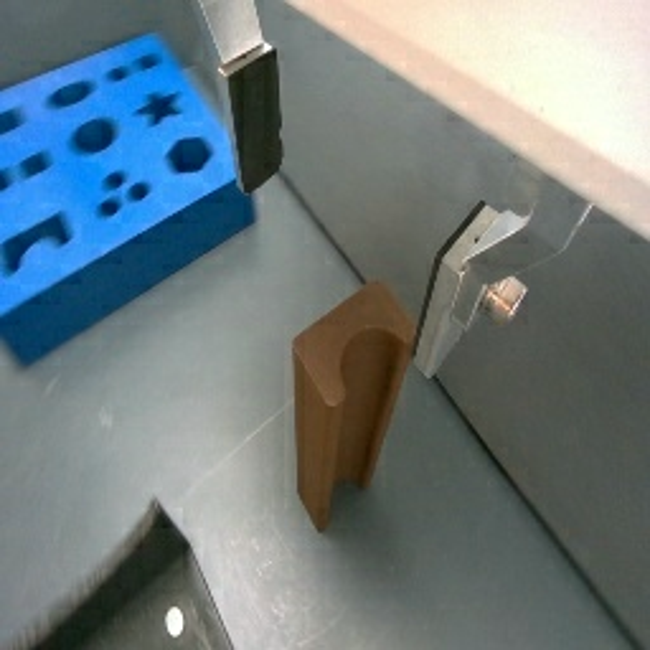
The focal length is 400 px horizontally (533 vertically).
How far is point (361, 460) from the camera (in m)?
0.269
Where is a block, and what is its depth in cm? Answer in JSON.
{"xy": [115, 173], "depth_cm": 36.1}
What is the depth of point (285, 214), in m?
0.412
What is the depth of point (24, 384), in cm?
32.1
